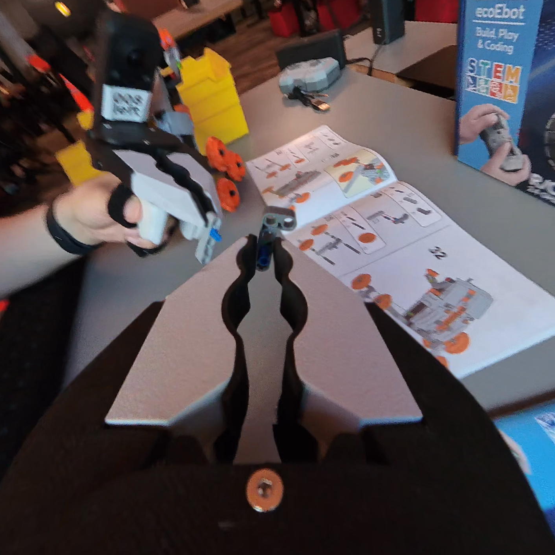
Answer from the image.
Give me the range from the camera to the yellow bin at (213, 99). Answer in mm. 462 millimetres
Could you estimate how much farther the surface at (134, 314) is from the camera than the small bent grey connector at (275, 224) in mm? 177 millimetres
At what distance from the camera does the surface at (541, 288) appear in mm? 200 millimetres
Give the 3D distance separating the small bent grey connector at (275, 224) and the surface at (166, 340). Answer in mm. 76 millimetres
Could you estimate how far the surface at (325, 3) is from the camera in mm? 3033 millimetres
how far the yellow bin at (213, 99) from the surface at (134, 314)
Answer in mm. 339 millimetres
